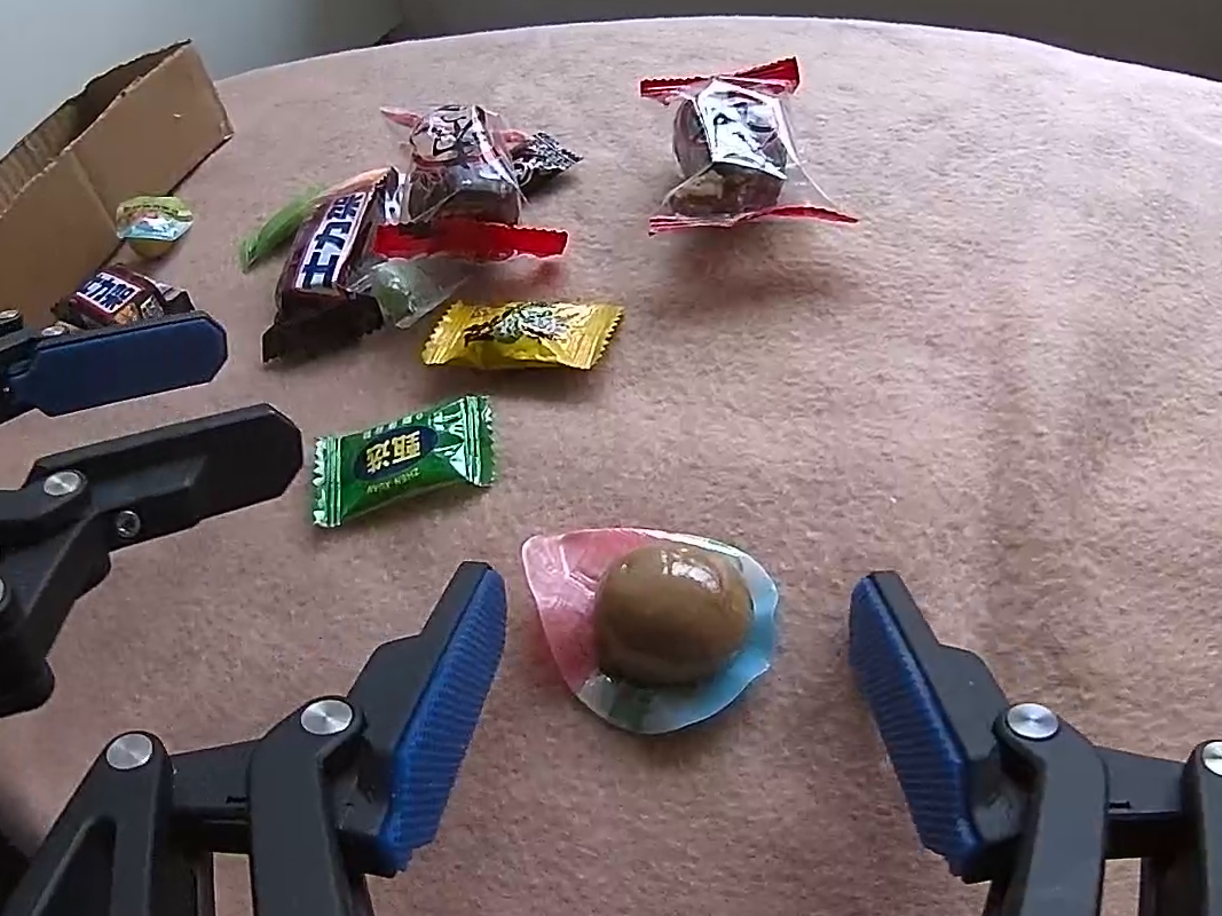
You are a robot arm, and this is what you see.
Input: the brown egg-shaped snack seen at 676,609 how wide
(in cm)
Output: 2.7 cm
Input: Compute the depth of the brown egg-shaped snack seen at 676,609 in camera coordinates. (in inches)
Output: 4.5 in
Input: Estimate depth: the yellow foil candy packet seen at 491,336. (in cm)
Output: 17.1 cm
